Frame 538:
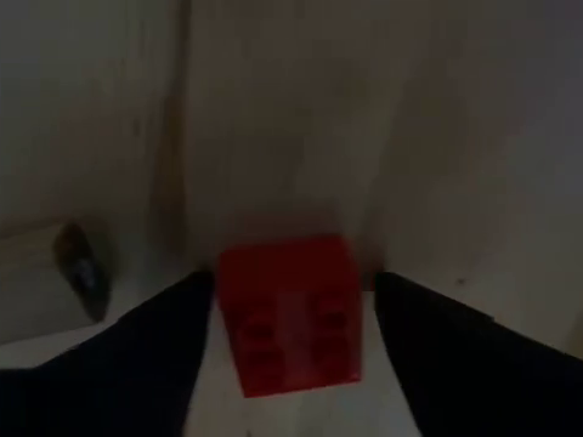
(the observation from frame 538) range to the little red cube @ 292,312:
0.087 m
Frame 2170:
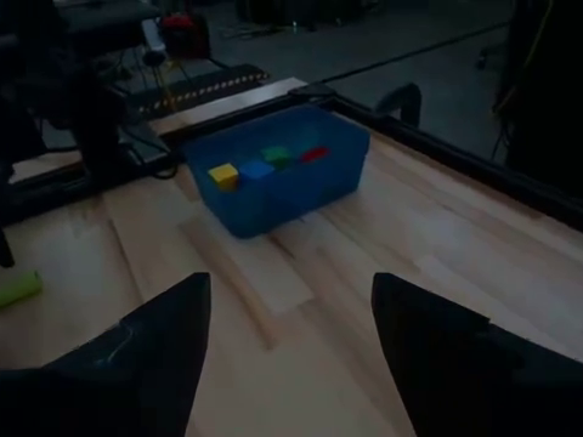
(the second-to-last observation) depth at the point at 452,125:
0.089 m
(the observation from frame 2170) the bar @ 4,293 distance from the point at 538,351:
0.435 m
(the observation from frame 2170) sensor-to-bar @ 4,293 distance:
0.358 m
